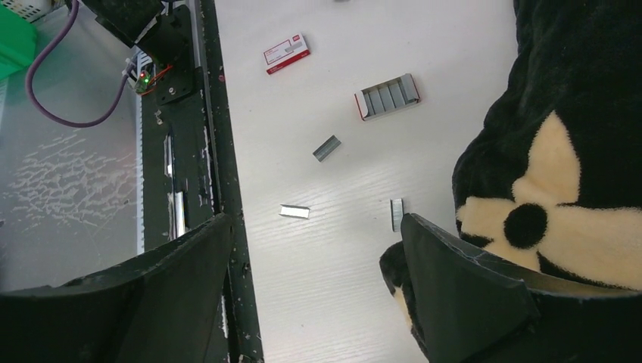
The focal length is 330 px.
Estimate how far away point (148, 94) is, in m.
0.541
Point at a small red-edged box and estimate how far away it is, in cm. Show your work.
Position in the image: (291, 51)
Opposite edges: (266, 63), (305, 42)
Apparent size = sqrt((305 - 266)**2 + (63 - 42)**2) = 44 px
Physical size ~ 6.4 cm
Depth = focal length * physical size / apparent size = 330 * 6.4 / 44 = 48.0 cm
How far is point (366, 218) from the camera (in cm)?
37.1
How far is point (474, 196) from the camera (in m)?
0.270
